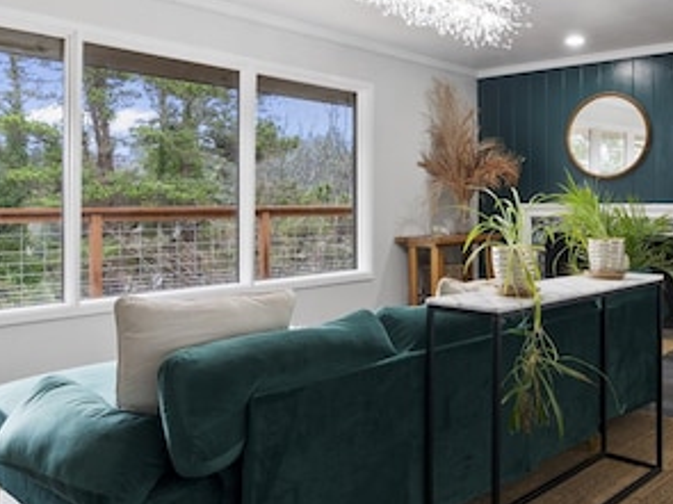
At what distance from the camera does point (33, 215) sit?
4.17 m

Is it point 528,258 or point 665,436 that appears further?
point 665,436

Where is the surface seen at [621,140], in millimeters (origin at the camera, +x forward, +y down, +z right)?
(6389, -964, 2477)

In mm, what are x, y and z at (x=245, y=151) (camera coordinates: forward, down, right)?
(5217, -695, -631)

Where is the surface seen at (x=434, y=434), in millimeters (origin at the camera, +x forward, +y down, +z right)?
(2255, 564, 304)

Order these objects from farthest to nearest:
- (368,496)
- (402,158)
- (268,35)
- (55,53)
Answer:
(402,158) → (268,35) → (55,53) → (368,496)

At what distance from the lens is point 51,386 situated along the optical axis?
231cm

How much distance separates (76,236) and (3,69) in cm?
96

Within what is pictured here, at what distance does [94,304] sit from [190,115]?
1.43 m

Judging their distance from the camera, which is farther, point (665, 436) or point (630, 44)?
point (630, 44)

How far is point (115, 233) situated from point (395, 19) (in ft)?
8.13

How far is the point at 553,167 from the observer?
6.85 m

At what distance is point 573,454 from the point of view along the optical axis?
3176mm

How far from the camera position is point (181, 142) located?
494 centimetres

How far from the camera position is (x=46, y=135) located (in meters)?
4.21

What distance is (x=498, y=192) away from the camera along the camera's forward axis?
23.7 ft

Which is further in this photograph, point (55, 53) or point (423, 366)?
point (55, 53)

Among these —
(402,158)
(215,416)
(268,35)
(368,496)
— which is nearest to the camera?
(215,416)

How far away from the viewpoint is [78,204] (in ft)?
14.0

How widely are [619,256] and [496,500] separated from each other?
47.9 inches

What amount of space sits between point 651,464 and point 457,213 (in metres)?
4.27

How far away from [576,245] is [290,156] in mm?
3025

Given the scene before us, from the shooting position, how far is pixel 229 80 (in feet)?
17.0
